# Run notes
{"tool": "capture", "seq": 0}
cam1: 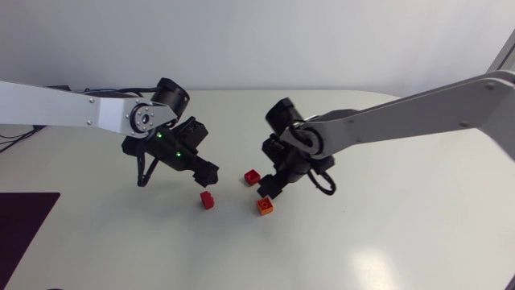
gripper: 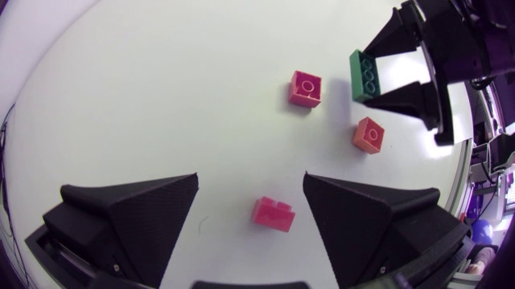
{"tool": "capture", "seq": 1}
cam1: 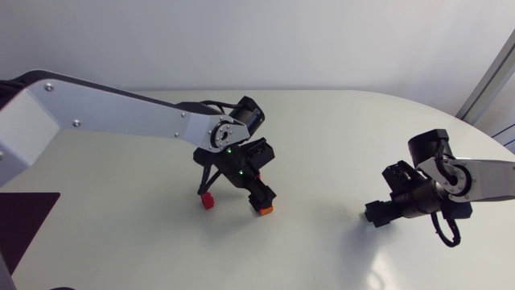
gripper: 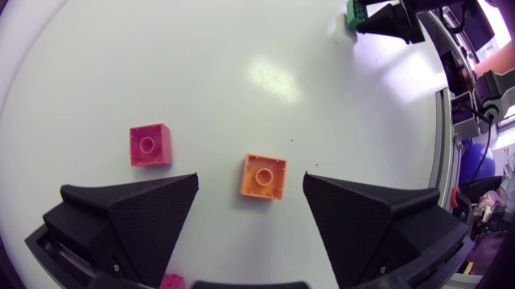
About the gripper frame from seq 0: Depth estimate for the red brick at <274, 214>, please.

14.0 centimeters

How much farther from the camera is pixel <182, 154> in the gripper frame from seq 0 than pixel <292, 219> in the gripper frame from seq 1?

2.8 centimeters

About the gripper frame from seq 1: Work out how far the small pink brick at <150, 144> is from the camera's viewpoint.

13.5 centimeters

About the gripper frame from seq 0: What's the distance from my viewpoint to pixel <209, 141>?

18.3 centimeters

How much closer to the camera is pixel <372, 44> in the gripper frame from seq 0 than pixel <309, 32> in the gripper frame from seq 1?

4.1 centimeters

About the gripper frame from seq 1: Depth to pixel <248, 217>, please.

14.6 centimeters

